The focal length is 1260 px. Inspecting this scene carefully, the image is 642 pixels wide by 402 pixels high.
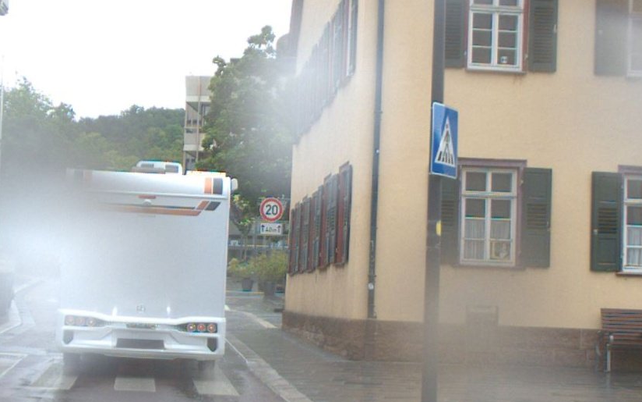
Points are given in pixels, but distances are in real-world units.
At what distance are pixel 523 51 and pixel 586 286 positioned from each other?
3.78 meters

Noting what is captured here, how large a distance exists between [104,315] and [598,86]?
31.2 feet

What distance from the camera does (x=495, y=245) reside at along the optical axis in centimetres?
2092

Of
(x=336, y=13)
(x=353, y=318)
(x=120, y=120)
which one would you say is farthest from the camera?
(x=336, y=13)

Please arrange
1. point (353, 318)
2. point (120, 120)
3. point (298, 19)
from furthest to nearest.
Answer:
point (298, 19) → point (353, 318) → point (120, 120)

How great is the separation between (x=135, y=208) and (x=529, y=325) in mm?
7523

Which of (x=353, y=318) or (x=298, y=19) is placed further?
(x=298, y=19)

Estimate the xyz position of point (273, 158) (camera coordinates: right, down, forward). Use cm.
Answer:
(-142, -120, 3774)

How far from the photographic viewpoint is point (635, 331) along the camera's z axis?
67.6 ft

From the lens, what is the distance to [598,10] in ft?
69.8

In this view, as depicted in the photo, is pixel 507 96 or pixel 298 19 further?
pixel 298 19

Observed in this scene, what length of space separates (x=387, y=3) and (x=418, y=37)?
2.40 ft

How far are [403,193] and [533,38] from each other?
127 inches

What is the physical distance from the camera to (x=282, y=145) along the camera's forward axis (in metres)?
36.4

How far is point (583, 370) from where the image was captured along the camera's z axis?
20.5m

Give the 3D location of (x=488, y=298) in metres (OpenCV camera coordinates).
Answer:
(2.70, 1.51, 20.72)

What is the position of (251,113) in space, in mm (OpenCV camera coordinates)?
(-2082, -2458, 37293)

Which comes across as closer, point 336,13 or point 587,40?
point 587,40

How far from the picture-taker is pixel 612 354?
800 inches

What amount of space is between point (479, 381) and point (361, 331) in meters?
2.01

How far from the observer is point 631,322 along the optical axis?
20819 millimetres

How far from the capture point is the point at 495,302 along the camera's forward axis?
20728 millimetres

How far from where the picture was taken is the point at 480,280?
2074cm
